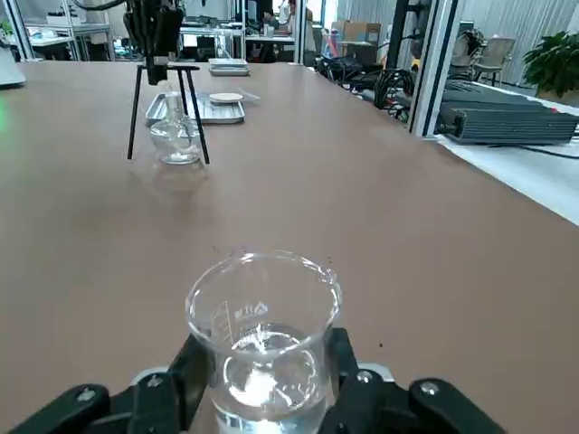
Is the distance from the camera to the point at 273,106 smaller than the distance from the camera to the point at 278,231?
Nope
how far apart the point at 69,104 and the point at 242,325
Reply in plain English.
I'd say 34.3 inches.
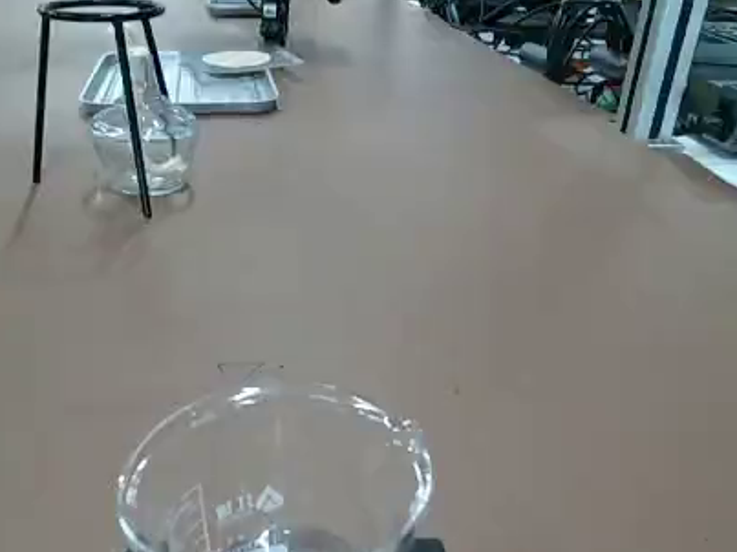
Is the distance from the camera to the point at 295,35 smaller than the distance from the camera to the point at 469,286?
Nope
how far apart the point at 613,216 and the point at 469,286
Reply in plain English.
I'd say 6.7 inches.
